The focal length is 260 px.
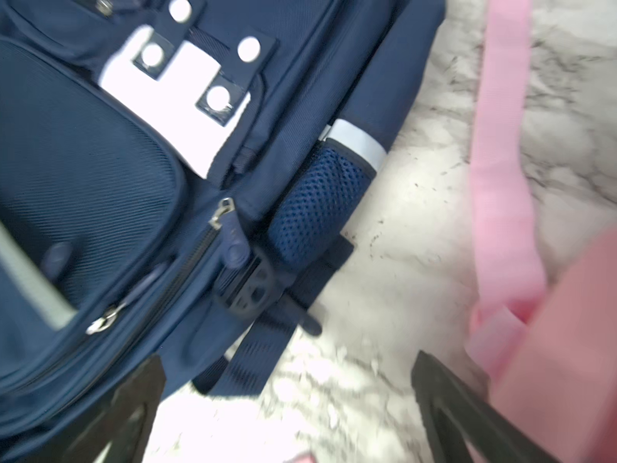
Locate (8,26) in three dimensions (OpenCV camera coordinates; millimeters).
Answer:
(-235, -150, 184)

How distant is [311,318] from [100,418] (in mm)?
107

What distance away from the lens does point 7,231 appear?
0.468ft

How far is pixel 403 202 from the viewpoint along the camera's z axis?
169mm

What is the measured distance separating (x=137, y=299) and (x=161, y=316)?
1.6cm

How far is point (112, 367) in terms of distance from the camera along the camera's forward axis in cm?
13.2

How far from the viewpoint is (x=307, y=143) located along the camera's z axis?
0.458ft

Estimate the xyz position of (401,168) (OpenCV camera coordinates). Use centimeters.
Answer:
(6.0, -3.9, 17.4)

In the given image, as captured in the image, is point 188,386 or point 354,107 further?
point 188,386

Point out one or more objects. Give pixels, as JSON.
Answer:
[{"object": "pink backpack", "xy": [589, 320]}]

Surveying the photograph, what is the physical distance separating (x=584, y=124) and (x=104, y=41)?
1.031 ft

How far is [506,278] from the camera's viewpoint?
5.58 inches

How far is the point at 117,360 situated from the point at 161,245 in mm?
59

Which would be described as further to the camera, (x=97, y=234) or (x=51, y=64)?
(x=51, y=64)

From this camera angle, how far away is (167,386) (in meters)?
0.130

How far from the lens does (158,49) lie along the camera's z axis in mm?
160

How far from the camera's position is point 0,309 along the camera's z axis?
127mm
